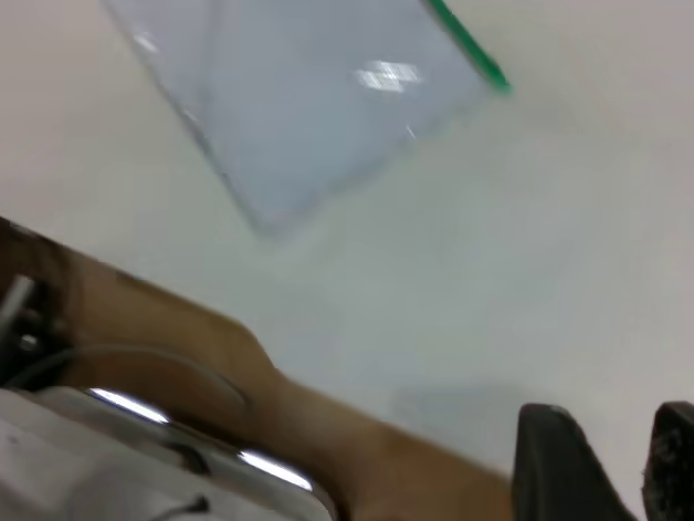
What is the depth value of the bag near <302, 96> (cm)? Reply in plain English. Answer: Depth: 57.1 cm.
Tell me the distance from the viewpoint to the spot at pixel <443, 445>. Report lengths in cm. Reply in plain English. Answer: The camera is 52.3 cm from the spot at pixel <443, 445>.
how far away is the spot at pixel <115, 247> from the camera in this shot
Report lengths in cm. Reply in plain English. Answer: 55.8 cm from the camera.
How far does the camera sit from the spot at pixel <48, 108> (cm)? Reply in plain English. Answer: That's 58.1 cm.
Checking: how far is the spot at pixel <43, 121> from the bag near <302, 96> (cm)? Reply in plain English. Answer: Looks like 22.3 cm.
